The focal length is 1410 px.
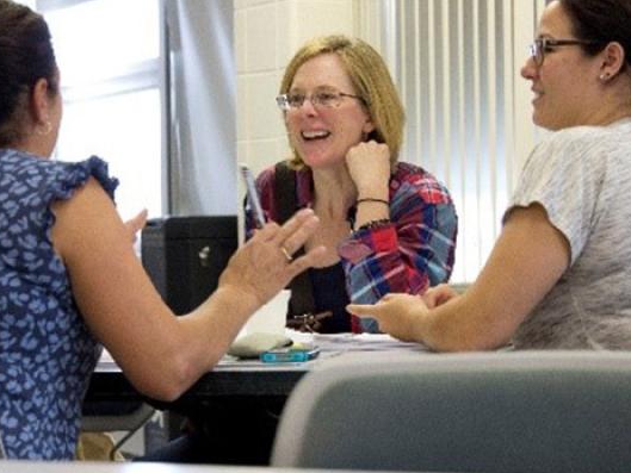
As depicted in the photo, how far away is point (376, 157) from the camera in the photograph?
9.96 feet

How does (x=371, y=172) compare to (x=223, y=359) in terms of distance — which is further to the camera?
(x=371, y=172)

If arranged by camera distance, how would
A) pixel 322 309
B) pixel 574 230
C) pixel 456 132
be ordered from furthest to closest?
pixel 456 132
pixel 322 309
pixel 574 230

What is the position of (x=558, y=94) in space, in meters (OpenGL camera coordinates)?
(0.41, 0.24, -2.37)

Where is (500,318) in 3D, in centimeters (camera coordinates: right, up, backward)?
(27, -12, -208)

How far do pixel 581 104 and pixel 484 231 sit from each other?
2.30m

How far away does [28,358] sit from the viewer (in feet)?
6.32

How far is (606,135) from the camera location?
83.2 inches

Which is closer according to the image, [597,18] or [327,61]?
[597,18]

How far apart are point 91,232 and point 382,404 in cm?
94

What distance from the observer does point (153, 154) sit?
6484 mm

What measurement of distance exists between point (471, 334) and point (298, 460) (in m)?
1.08

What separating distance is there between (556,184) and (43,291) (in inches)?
29.4

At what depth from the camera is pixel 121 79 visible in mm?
6738

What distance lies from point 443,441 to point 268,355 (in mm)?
1103

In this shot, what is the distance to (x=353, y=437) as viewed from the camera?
1.07 meters

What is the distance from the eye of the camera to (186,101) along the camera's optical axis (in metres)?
6.08

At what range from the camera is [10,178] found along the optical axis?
76.8 inches

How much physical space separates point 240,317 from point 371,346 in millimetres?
323

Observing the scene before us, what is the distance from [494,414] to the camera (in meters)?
1.07

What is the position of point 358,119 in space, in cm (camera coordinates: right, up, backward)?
(10, 27, -322)

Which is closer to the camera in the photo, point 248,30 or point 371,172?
point 371,172

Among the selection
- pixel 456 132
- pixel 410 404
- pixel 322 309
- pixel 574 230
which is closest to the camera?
pixel 410 404
